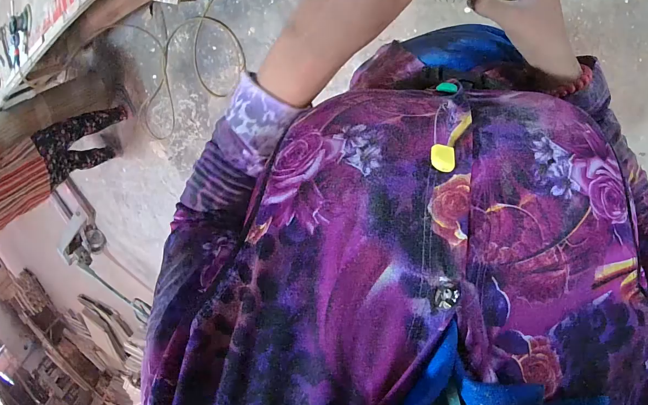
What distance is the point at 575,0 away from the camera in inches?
29.48

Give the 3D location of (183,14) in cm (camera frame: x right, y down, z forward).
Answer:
(-67.9, -81.9, 127.0)

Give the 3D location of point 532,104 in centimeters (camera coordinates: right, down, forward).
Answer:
(12.5, -5.8, 17.0)

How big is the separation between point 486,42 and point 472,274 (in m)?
0.239

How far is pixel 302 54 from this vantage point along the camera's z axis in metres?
0.215

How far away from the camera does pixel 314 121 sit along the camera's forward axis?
0.212 metres

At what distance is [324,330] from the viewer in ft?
0.493

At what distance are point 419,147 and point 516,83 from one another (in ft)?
0.483

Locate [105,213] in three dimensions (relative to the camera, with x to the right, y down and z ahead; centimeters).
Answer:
(-174.1, 13.8, 226.4)

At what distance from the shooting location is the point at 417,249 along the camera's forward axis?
155 mm

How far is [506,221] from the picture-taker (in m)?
0.146

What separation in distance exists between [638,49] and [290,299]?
1407 mm

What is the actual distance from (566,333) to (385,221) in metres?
0.108

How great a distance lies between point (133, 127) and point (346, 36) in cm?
185.8

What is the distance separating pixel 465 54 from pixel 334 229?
205mm

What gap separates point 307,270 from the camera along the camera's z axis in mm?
166

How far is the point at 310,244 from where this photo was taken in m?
0.170

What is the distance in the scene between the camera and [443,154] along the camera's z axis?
0.163m
